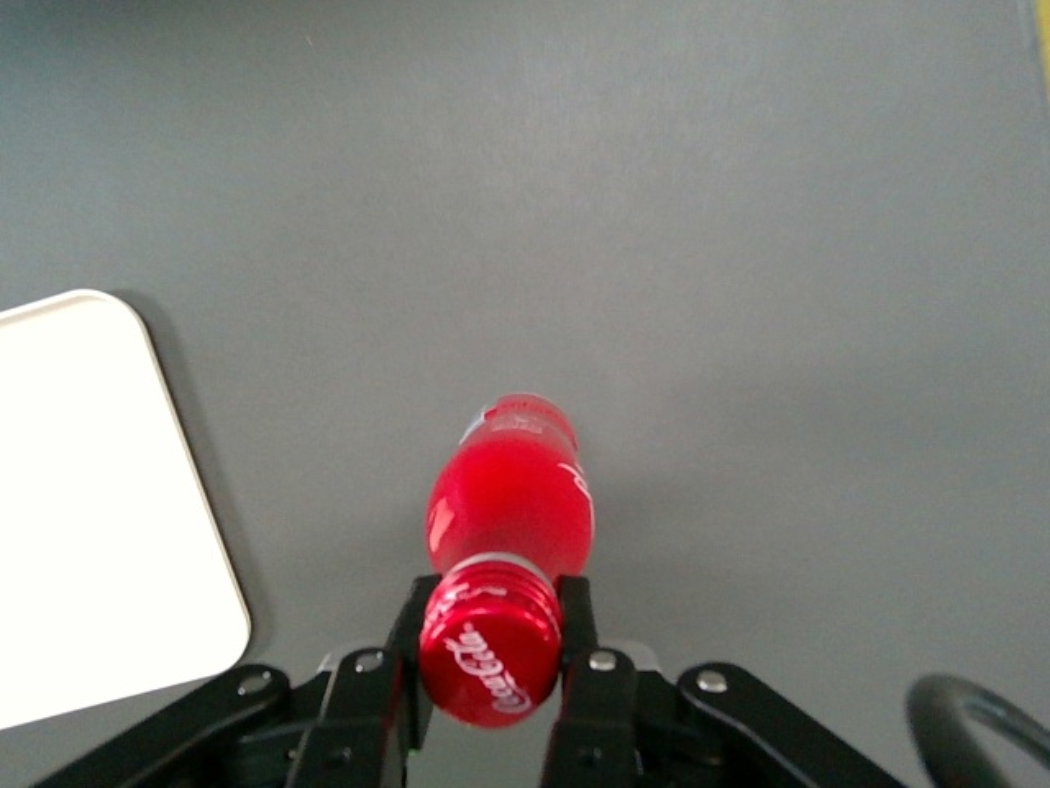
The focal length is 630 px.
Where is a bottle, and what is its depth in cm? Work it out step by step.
Pixel: (509, 509)
Edge pixels: (430, 556), (582, 564)
Apparent size = sqrt((582 - 430)^2 + (564 - 556)^2) = 152 px
Physical size ≈ 4.0 cm
Depth = focal length * physical size / apparent size = 630 * 4.0 / 152 = 16.6 cm
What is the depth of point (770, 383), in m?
0.40
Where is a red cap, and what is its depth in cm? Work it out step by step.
Pixel: (489, 641)
Edge pixels: (489, 560), (489, 726)
Apparent size = 726 - 560 = 166 px
Physical size ≈ 3.0 cm
Depth = focal length * physical size / apparent size = 630 * 3.0 / 166 = 11.4 cm
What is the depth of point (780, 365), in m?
0.40
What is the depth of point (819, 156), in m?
0.38
